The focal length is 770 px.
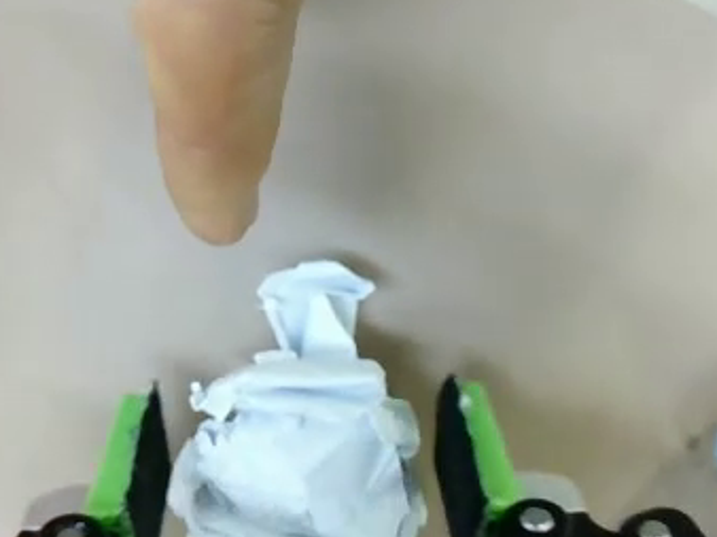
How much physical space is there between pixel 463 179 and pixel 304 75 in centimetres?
4.3

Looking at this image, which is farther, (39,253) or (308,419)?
(39,253)

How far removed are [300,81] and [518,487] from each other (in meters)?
0.10

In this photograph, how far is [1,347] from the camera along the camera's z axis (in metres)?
0.18

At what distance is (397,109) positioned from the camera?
0.565ft

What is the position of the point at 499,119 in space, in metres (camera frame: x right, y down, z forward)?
(0.032, -0.033, 0.172)

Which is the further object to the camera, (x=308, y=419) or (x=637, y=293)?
(x=637, y=293)

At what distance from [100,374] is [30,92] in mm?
71

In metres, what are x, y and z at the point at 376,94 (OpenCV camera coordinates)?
(0.005, -0.039, 0.172)

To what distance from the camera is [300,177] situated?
0.17 m

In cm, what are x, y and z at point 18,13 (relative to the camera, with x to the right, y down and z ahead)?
(-8.4, -6.4, 17.5)

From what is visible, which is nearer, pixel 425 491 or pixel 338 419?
pixel 338 419

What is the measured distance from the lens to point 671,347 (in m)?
0.17

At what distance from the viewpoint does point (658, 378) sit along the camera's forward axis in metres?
0.17

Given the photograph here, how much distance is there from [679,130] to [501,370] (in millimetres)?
69

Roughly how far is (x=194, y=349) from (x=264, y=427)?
41 millimetres

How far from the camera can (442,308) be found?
6.82 inches

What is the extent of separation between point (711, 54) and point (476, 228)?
0.07m

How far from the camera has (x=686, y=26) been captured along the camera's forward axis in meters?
0.17

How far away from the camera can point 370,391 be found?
0.14m

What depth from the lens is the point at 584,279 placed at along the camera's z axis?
172 millimetres
